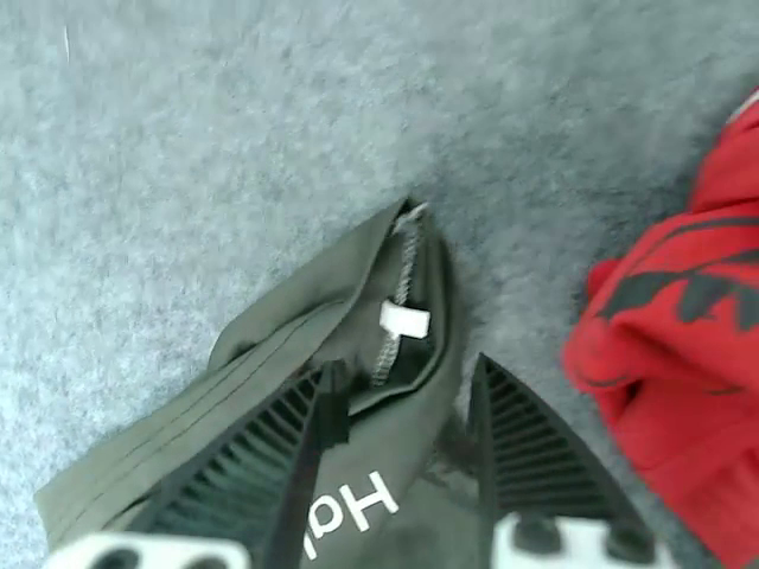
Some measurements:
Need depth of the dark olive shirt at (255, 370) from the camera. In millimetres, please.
Around 215 millimetres.
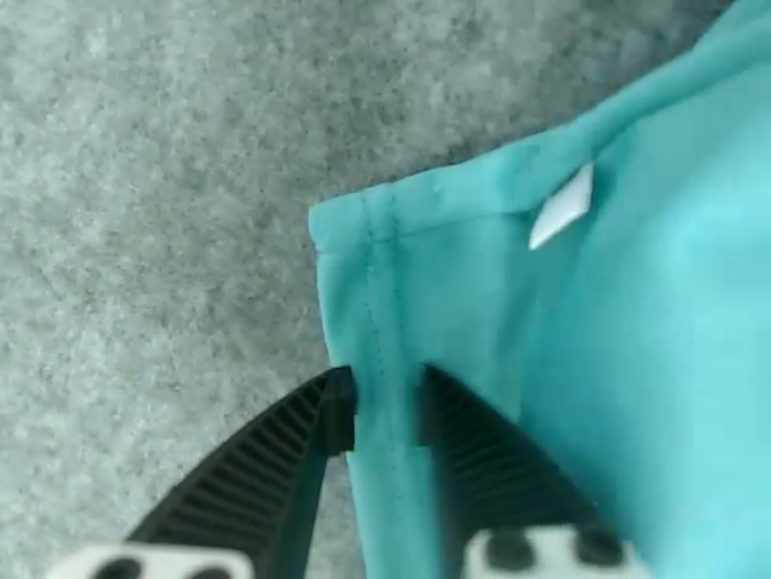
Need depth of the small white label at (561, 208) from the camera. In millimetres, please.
Around 115 millimetres.
